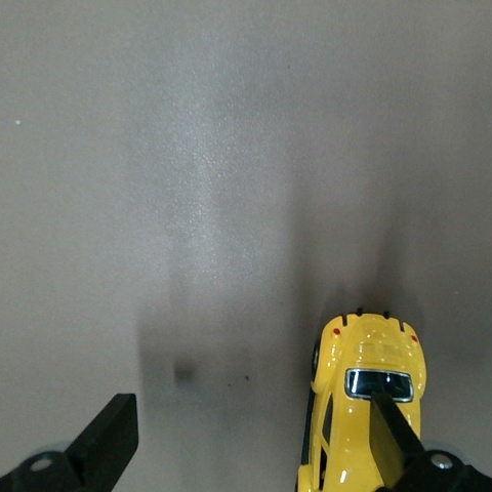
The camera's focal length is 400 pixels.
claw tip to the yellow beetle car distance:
0.051 m.
